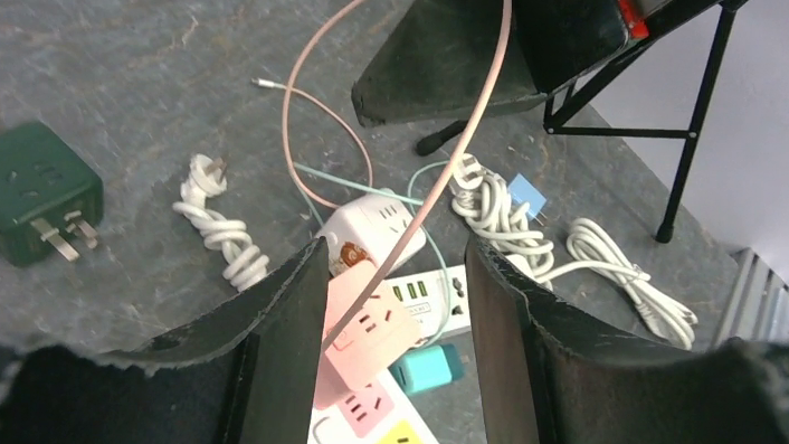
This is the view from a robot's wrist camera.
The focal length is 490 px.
To reach the horizontal middle of the picture, the dark green plug must slide right.
If the robot picked up the dark green plug, it would carry it to the white power strip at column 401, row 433 by moving it to the right in the frame.
Looking at the image, the white power strip is positioned relative to the dark green plug in this vertical direction: down.
